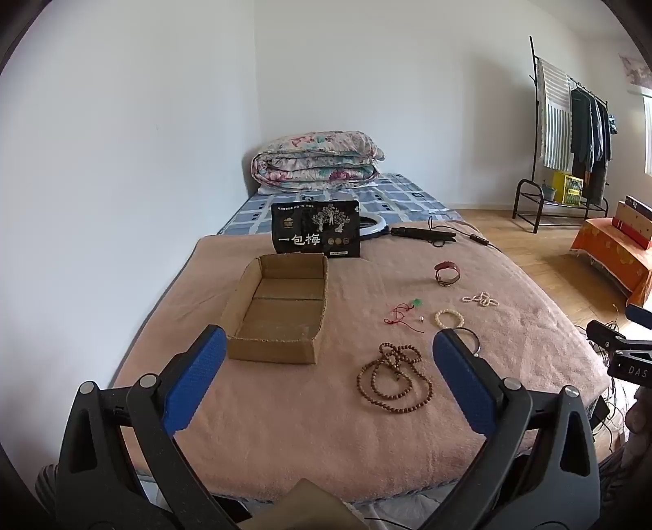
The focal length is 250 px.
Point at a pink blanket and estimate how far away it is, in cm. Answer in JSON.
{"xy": [265, 427], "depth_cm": 27.9}
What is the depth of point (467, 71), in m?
1.392
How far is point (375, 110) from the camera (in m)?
1.607
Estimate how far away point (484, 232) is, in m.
1.546
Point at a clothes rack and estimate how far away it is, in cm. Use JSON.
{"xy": [535, 195], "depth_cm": 157.3}
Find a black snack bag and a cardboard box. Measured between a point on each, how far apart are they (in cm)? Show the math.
Black snack bag: pixel (320, 227), depth: about 66.2 cm
Cardboard box: pixel (272, 317), depth: about 47.5 cm
Difference in the image plane: about 21.6 cm
Depth difference = 66.2 - 47.5 = 18.7 cm
Straight-line distance = sqrt(difference in the image plane^2 + depth difference^2) = sqrt(21.6^2 + 18.7^2) = 28.6 cm
